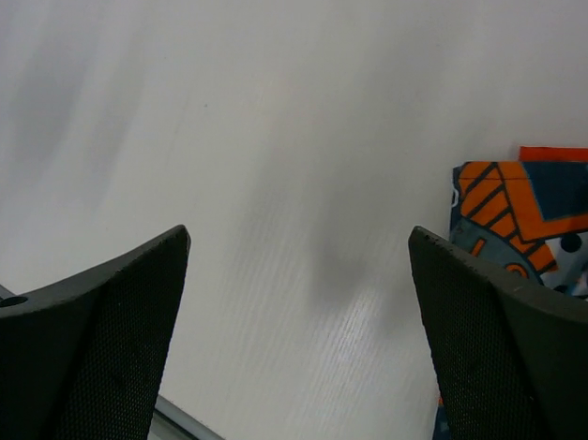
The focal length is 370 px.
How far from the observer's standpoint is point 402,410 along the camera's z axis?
0.239m

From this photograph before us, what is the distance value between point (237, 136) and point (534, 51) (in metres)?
0.236

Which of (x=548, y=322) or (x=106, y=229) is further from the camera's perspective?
(x=106, y=229)

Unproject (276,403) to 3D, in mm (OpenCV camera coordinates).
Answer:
(-14, 137, 267)

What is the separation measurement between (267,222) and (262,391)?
0.428 feet

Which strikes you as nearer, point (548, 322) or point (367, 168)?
point (548, 322)

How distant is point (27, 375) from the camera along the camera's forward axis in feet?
0.196

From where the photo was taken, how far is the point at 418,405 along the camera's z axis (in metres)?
0.236

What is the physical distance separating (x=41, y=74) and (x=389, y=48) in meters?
0.405

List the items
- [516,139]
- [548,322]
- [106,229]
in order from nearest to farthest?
[548,322]
[516,139]
[106,229]

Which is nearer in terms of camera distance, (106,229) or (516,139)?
(516,139)

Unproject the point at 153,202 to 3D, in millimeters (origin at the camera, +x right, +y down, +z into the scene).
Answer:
(-132, -16, 337)

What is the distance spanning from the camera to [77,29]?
0.428 meters

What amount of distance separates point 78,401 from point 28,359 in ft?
0.057

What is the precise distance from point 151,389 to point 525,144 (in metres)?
0.263

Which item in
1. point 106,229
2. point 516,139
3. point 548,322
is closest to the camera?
point 548,322

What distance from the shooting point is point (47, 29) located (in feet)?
1.463

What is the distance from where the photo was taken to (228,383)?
281 millimetres

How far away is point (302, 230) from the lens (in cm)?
28.5

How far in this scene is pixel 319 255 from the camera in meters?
0.278

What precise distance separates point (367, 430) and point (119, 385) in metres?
0.211

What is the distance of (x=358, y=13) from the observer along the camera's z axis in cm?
30.9

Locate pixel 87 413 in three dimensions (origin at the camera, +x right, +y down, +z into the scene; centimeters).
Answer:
(-4.3, 4.1, 7.4)
